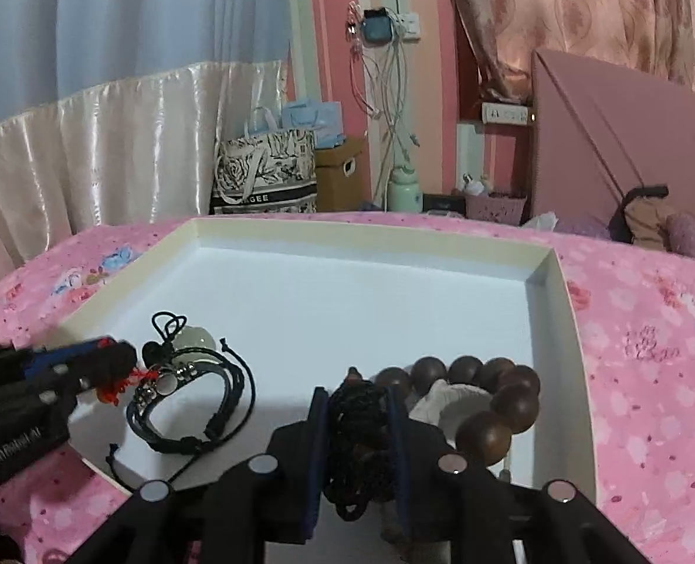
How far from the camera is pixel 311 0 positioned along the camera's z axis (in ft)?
2.959

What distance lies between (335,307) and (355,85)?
102.6 centimetres

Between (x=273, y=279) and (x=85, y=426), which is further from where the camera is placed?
(x=273, y=279)

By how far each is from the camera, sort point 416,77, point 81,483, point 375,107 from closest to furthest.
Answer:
point 81,483 → point 416,77 → point 375,107

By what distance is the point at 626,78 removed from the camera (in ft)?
2.328

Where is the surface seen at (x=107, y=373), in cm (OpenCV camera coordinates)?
(-11.4, 4.2, 13.9)

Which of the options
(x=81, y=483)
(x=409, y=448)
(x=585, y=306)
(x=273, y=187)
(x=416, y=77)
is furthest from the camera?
(x=416, y=77)

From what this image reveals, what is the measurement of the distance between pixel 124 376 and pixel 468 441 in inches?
6.40

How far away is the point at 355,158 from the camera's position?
3.570ft

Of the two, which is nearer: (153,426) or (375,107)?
(153,426)

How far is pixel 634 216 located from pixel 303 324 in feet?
3.383

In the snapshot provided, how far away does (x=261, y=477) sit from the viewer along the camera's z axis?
6.8 cm

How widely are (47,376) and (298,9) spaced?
1244mm

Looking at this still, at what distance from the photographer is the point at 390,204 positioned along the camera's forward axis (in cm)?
115.4

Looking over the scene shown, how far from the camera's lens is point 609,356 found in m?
0.181

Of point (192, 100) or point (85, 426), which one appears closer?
point (85, 426)

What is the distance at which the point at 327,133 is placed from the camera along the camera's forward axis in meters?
1.026

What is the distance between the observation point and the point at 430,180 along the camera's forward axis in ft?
3.733

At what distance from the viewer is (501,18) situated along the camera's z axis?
0.782 m

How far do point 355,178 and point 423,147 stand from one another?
241 millimetres

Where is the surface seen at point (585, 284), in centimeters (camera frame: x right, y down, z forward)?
(18.5, 0.0, 23.9)

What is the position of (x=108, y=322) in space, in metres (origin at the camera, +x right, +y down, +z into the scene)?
(-0.195, 0.031, 0.247)

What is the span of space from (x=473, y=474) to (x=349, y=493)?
0.124ft
